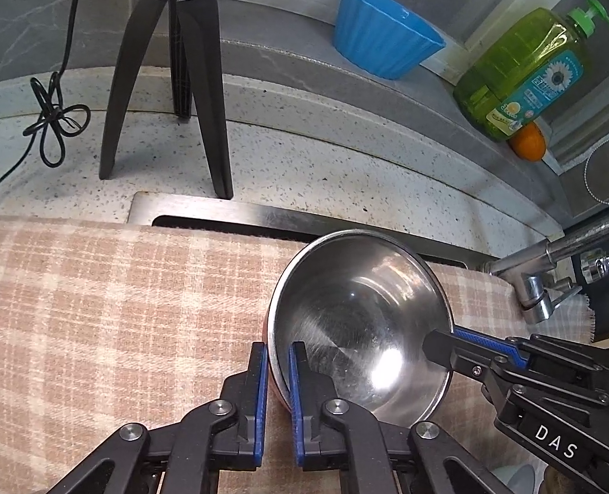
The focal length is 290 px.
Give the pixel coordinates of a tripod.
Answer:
[175, 80]

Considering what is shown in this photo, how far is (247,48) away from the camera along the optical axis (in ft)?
0.66

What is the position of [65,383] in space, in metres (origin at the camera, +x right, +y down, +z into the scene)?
(-0.134, 0.074, 0.108)

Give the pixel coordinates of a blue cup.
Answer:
(383,37)

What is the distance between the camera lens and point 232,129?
25.9 cm

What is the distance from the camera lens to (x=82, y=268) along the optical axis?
5.46 inches

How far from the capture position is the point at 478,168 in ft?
1.08

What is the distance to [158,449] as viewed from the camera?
0.06 metres

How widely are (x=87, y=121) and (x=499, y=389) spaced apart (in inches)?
11.38

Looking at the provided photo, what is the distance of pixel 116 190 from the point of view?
0.638ft

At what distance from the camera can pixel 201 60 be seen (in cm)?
12.1

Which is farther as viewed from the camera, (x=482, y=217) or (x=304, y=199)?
(x=482, y=217)

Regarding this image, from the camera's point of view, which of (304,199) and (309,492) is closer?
(309,492)

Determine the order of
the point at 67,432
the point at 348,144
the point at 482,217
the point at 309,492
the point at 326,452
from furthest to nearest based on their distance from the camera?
the point at 482,217 > the point at 348,144 > the point at 309,492 > the point at 67,432 > the point at 326,452

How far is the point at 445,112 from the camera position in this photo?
277 mm

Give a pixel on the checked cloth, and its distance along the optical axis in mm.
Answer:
(95, 321), 130 mm

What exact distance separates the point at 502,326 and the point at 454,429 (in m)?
0.13

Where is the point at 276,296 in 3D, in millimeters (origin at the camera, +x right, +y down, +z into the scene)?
(-12, 21, 121)

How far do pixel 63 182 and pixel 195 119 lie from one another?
13.6cm

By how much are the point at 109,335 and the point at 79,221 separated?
88 mm
